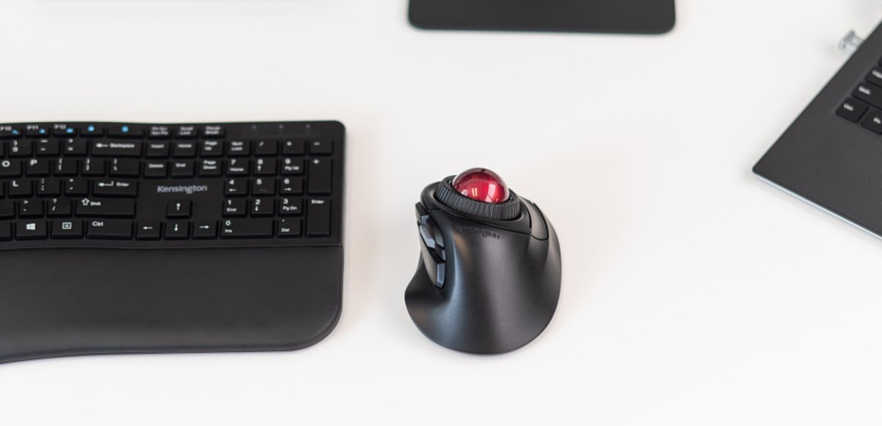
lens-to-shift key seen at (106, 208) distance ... 80.4cm.
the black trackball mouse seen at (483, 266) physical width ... 9.3cm.
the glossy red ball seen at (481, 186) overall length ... 3.6cm.
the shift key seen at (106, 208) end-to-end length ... 3.9cm.
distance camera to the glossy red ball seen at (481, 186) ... 74.6cm.
